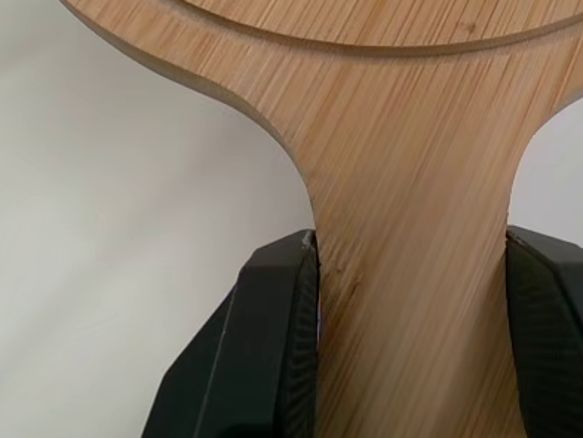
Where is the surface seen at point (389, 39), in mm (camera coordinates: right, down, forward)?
(17, -32, 101)

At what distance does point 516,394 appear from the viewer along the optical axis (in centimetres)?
8.6

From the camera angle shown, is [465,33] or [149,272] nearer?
[465,33]

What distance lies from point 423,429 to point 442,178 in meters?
0.039

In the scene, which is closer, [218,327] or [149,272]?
[218,327]

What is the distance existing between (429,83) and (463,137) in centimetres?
1.2

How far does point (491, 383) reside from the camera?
3.38 inches

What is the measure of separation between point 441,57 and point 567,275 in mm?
48

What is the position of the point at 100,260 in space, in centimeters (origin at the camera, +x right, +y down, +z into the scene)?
(-6.2, 1.4, 20.2)

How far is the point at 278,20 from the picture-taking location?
10.5 cm

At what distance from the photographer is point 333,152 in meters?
0.098

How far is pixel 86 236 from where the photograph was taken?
20.3 cm

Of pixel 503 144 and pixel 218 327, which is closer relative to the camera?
pixel 218 327

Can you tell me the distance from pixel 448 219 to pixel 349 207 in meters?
0.016

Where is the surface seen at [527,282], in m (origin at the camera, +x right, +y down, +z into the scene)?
(0.033, 0.009, 0.079)

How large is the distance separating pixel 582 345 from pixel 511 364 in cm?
2.6

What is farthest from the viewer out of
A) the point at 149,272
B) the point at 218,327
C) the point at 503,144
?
the point at 149,272

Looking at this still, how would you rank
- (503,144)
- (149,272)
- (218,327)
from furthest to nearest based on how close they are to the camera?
(149,272) → (503,144) → (218,327)

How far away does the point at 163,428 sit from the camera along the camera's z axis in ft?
0.208

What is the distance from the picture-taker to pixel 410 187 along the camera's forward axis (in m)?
0.094

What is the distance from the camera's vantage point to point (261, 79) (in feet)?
0.342

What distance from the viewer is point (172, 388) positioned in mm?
67
